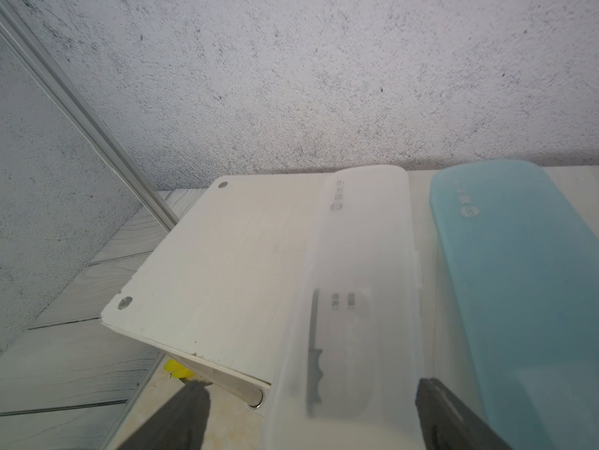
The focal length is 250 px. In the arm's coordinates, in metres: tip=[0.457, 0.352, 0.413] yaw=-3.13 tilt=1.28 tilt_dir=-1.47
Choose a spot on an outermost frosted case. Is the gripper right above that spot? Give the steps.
Outermost frosted case: pixel (351, 366)
Spot straight below the gripper: (338, 416)
Offset right in the image ≈ 0.008 m
Offset up in the image ≈ 0.022 m
Image right, in the arm's axes = (cos(yaw), sin(yaw)) = (cos(-3.13), sin(-3.13)) = (-1.000, -0.012)
Image up, in the arm's axes = (-sin(yaw), cos(yaw)) = (0.012, -1.000)
Move = offset right × image right + offset up × image up = 0.008 × (-1.000, -0.012) + 0.022 × (0.012, -1.000) = (-0.008, -0.022) m
New position = tip + move = (0.457, 0.352) + (-0.008, -0.022) = (0.449, 0.330) m
Distance to move = √((-0.008)² + (-0.022)²) = 0.023 m
Lined up (within 0.02 m)? 0.023 ≥ 0.02, so no
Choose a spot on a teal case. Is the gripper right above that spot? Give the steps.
Teal case: pixel (555, 308)
Spot straight below the gripper: (338, 416)
Offset right in the image ≈ 0.112 m
Offset up in the image ≈ 0.035 m
Image right, in the arm's axes = (cos(yaw), sin(yaw)) = (cos(-3.13), sin(-3.13)) = (-1.000, -0.012)
Image up, in the arm's axes = (-sin(yaw), cos(yaw)) = (0.012, -1.000)
Move = offset right × image right + offset up × image up = 0.112 × (-1.000, -0.012) + 0.035 × (0.012, -1.000) = (-0.112, -0.036) m
New position = tip + move = (0.457, 0.352) + (-0.112, -0.036) = (0.345, 0.316) m
Distance to move = √((-0.112)² + (-0.036)²) = 0.118 m
Lined up (within 0.02 m)? 0.118 ≥ 0.02, so no
